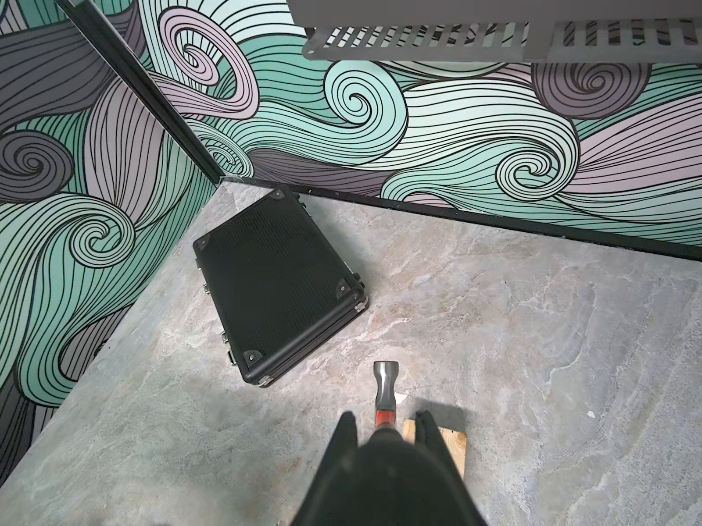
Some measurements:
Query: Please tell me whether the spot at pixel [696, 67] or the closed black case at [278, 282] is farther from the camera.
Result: closed black case at [278, 282]
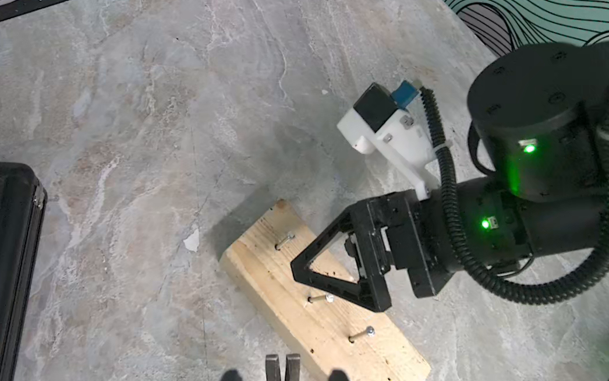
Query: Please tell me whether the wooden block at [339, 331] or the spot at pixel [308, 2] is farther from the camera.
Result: spot at pixel [308, 2]
